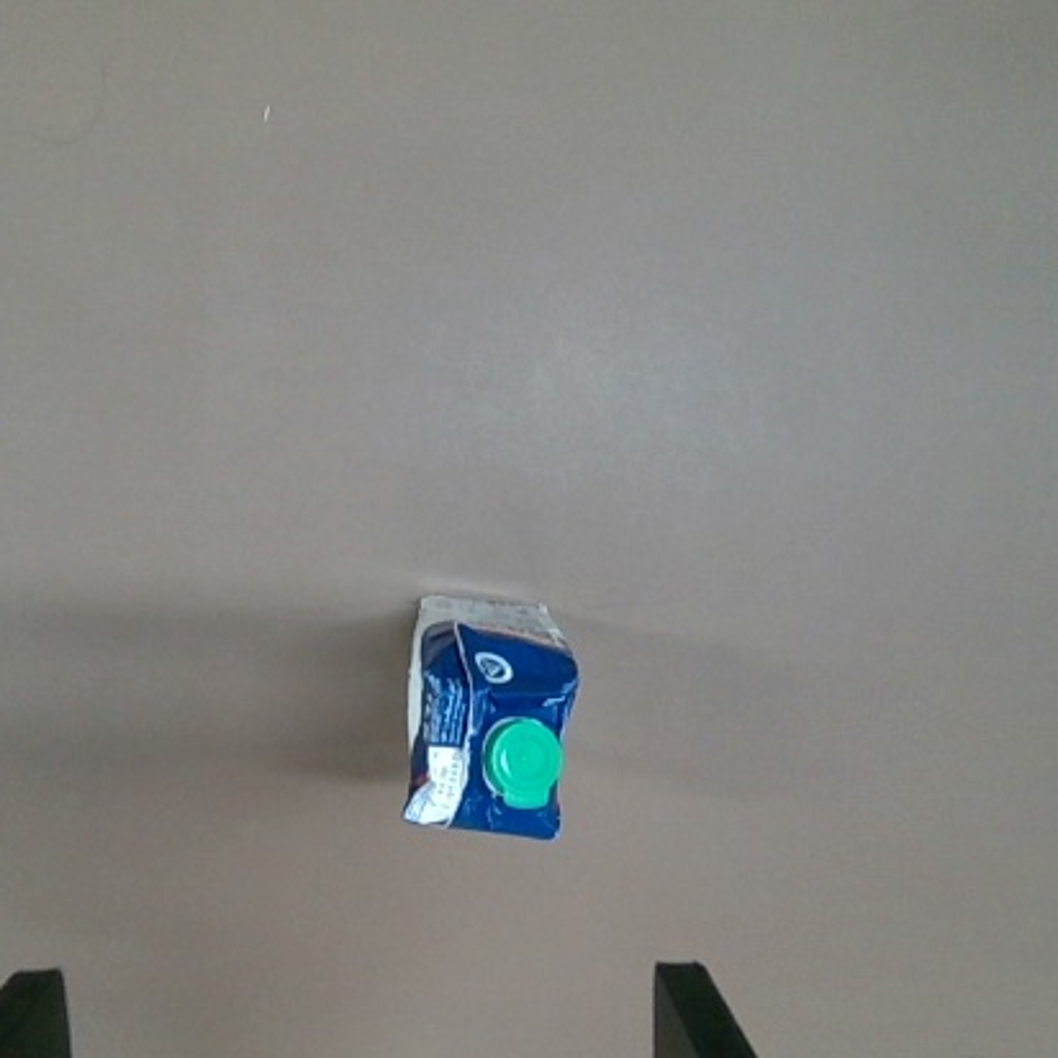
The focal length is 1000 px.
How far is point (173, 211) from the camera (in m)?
0.563
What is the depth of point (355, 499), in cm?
58.5
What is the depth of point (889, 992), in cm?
62.5
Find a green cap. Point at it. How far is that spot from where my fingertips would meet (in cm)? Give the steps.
Where the fingertips would meet: at (362, 982), depth ≈ 16.4 cm
Green cap: at (520, 745), depth ≈ 40.4 cm
Ahead = object depth − fingertip depth = 40.4 − 16.4 = 24.0 cm
Right of the fingertips ≈ 4.8 cm
Down from the fingertips ≈ -0.9 cm
Total distance = √(ahead² + right² + down²) = √(24.0² + 4.8² + (-0.9)²) = 24.5 cm
